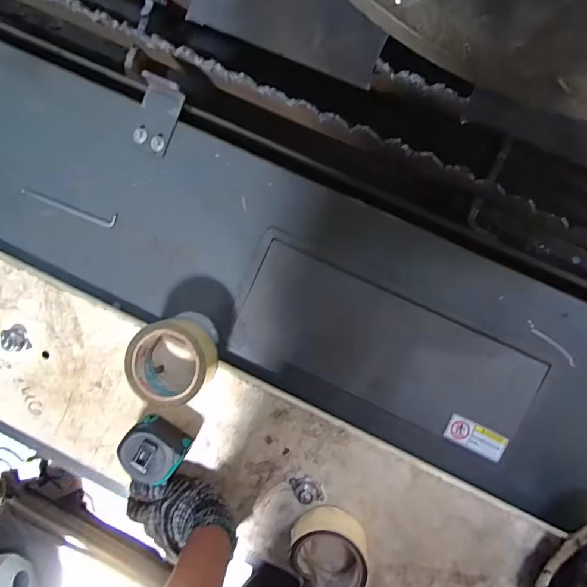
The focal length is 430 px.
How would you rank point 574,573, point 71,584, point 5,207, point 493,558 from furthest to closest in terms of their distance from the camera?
point 71,584 > point 5,207 > point 493,558 > point 574,573

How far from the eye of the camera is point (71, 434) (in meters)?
0.579

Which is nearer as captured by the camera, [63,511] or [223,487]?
[223,487]

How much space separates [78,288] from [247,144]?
29.4cm

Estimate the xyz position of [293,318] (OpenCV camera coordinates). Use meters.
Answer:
(0.000, 0.032, 0.553)

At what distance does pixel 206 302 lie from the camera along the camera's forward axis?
0.568 meters

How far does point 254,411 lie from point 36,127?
48.2 centimetres

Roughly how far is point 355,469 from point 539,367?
0.825 ft

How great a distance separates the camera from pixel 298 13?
1.621 feet

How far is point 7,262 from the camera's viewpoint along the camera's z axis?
57.8 cm

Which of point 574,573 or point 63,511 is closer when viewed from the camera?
point 574,573

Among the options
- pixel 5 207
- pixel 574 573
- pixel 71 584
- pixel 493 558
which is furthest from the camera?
pixel 71 584

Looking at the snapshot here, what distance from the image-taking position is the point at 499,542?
510mm

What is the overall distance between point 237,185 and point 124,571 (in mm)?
1557

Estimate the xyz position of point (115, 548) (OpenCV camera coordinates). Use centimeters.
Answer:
(-62.1, 89.2, 151.3)

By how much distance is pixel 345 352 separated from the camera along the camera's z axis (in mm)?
545

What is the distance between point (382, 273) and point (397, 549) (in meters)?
0.338

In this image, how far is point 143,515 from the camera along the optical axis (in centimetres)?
54.9

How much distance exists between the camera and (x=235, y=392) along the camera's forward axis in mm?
542

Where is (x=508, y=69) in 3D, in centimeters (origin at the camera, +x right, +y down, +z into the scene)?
(16.7, -17.4, 33.7)

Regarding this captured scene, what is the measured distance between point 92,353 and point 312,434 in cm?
30.5

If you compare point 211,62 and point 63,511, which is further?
point 63,511

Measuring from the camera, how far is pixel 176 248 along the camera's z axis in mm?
566
